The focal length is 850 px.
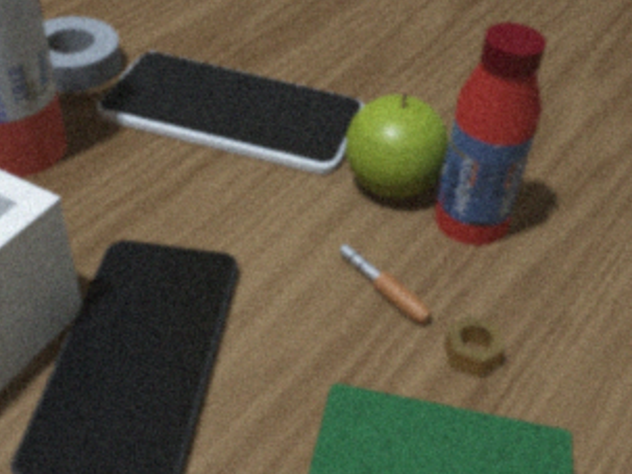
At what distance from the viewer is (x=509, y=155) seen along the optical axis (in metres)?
0.433

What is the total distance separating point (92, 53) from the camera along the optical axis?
0.562 m

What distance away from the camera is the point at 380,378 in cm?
40.7

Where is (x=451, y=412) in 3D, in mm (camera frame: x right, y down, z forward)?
(57, 74, 352)

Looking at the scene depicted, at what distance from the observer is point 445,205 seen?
1.548ft

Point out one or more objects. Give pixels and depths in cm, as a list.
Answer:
- phone [232, 111]: 54.3 cm
- nut [480, 337]: 42.1 cm
- plug [391, 287]: 43.7 cm

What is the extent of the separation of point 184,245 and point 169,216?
2.5 centimetres

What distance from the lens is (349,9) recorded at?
0.662 m

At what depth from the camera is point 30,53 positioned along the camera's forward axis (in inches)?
17.95

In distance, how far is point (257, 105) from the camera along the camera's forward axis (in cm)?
54.9

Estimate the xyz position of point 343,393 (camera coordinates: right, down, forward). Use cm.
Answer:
(1.2, 6.6, 35.7)

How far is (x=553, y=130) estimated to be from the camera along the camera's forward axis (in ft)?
1.841
